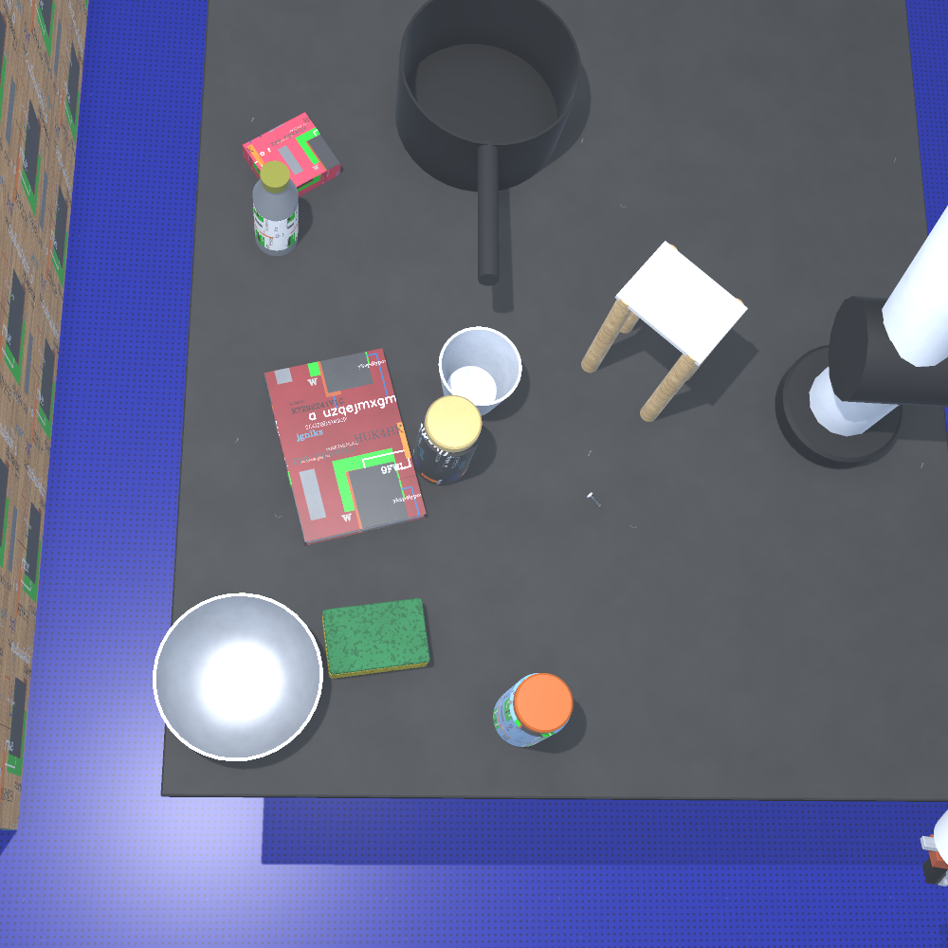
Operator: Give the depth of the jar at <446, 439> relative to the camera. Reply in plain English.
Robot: About 1.39 m from the camera.
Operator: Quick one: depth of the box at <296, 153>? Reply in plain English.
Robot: About 1.57 m.
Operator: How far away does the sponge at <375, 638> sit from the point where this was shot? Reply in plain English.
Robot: Estimated at 1.43 m.
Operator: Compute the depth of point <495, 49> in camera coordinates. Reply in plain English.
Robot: It's roughly 1.67 m from the lens.
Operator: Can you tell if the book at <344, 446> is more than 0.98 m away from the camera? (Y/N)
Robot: Y.
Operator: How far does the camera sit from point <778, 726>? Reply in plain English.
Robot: Depth: 1.49 m.
